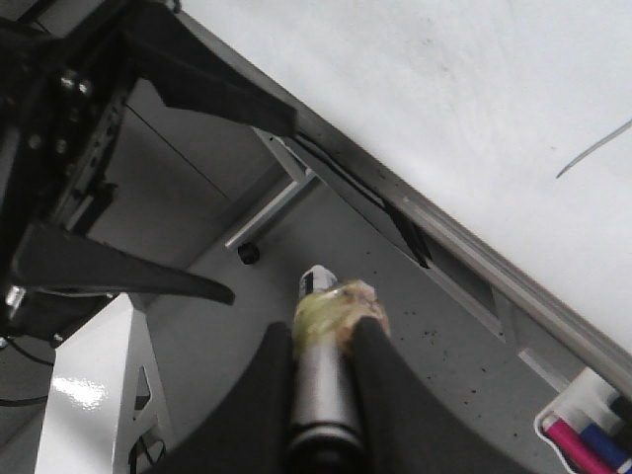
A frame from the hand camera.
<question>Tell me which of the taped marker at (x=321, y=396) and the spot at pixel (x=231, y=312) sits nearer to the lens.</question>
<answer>The taped marker at (x=321, y=396).</answer>
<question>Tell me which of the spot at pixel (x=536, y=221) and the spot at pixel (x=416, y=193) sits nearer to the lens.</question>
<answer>The spot at pixel (x=536, y=221).</answer>
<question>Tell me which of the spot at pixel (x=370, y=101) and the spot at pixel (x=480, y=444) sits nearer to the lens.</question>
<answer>The spot at pixel (x=480, y=444).</answer>
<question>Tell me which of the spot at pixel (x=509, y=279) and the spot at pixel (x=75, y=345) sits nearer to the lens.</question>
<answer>The spot at pixel (x=509, y=279).</answer>
